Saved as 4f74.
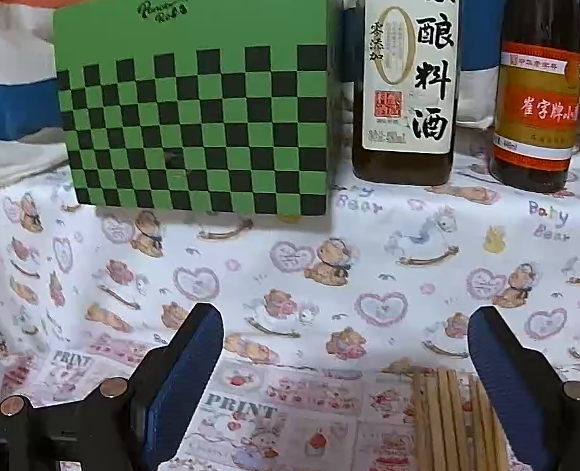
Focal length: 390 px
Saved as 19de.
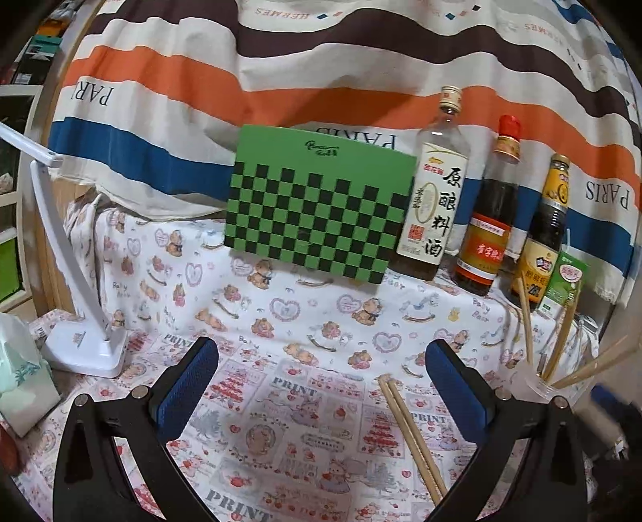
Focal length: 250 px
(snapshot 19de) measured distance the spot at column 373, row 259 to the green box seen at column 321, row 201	7.6 centimetres
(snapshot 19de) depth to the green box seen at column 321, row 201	22.4 centimetres
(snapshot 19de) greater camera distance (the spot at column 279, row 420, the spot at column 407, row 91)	The spot at column 407, row 91
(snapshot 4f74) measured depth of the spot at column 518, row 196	22.0 centimetres
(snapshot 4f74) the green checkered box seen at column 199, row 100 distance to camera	19.4 centimetres
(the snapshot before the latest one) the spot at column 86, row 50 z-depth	18.9 centimetres
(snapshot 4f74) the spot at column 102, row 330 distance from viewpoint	32.5 centimetres
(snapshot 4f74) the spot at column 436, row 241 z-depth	23.1 centimetres
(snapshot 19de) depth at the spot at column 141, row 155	25.5 centimetres
